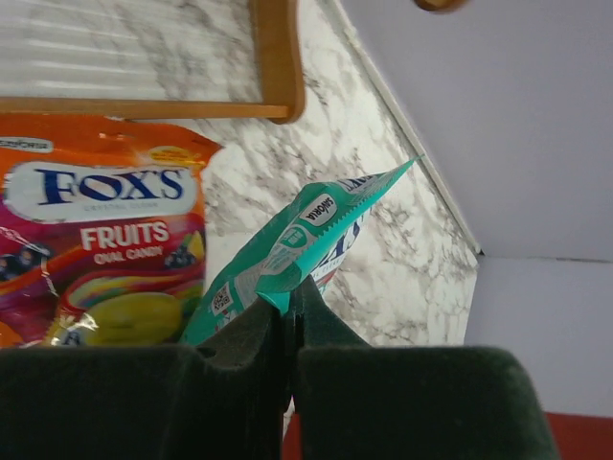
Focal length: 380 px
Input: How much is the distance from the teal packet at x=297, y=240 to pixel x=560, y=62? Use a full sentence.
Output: Going straight from the teal packet at x=297, y=240 to pixel x=560, y=62 covers 392 mm.
